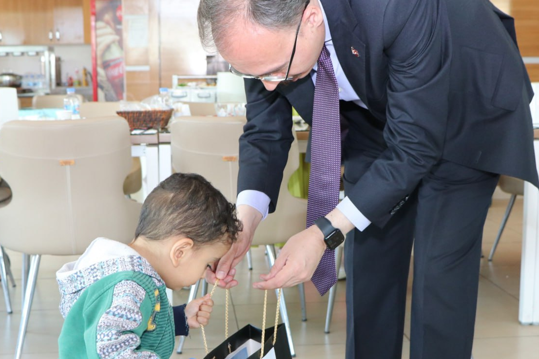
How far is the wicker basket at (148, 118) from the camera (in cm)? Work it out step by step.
Edges: (116, 113), (172, 113)
Actual span ≈ 22.1 cm
Apparent span = 172 - 116 = 56 px
Focal length ≈ 680 px
Distance = focal length · actual span / apparent span = 680 · 22.1 / 56 = 268.4 cm
